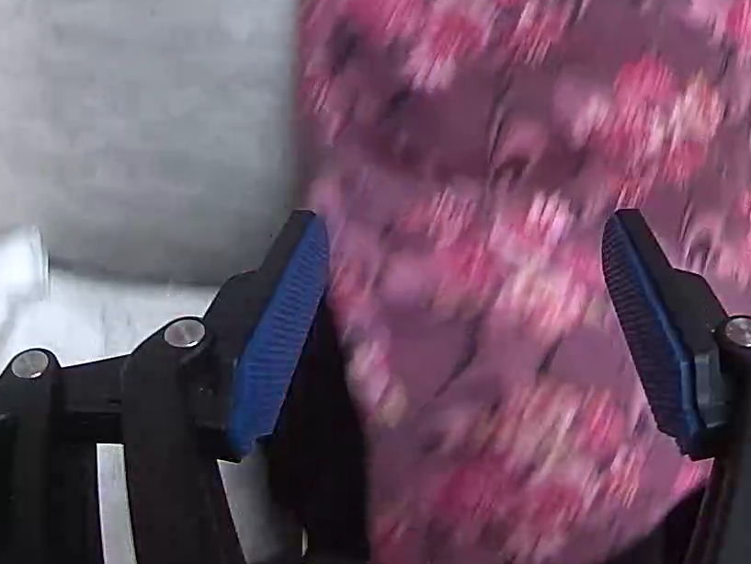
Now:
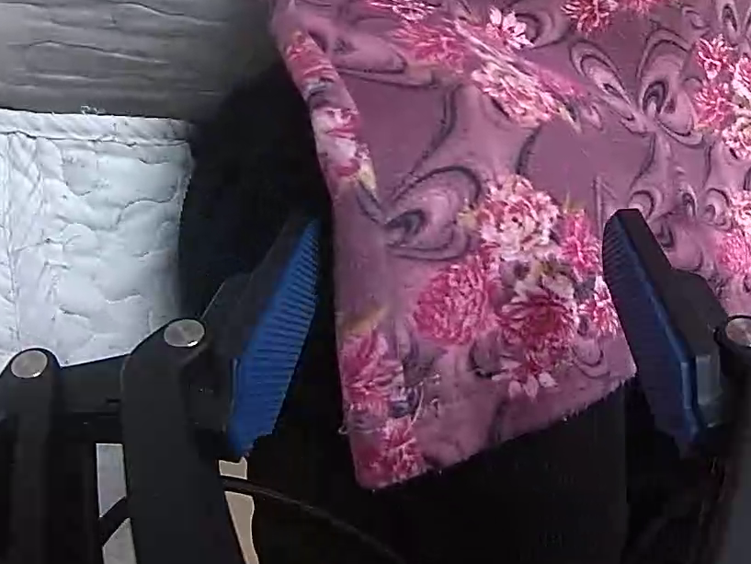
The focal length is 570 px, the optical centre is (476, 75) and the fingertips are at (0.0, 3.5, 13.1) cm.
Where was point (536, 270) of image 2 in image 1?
[554, 456]
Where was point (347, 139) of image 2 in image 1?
[381, 372]
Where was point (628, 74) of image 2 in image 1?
[670, 236]
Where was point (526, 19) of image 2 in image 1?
[568, 198]
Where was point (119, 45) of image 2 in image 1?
[190, 232]
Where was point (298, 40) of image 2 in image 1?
[342, 273]
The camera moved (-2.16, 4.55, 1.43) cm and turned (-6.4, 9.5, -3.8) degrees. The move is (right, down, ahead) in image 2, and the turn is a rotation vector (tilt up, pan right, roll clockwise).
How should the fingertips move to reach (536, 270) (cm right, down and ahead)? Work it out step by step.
Same point in image 1: (554, 456)
Lens distortion: too large to triangulate
Depth ≈ 13.7 cm
Right of the camera ≈ 1.5 cm
Down from the camera ≈ 4.9 cm
From the fingertips = (right, down, depth) - fingertips = (1.5, 4.9, 13.7) - (0.0, 3.5, 13.1) = (1.5, 1.4, 0.6) cm
Is that point where the fingertips would close? maybe
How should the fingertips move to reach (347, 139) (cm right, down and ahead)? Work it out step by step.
Same point in image 1: (381, 372)
Lens distortion: too large to triangulate
Depth ≈ 12.3 cm
Right of the camera = (x - centre x) × depth / focal length = (347 - 476) × 12.3 / 570 = -2.8 cm
Down from the camera = (y - centre y) × depth / focal length = (139 - 75) × 12.3 / 570 = 1.4 cm
From the fingertips = (right, down, depth) - fingertips = (-2.8, 1.4, 12.3) - (0.0, 3.5, 13.1) = (-2.8, -2.1, -0.8) cm
Is that point where the fingertips would close? no
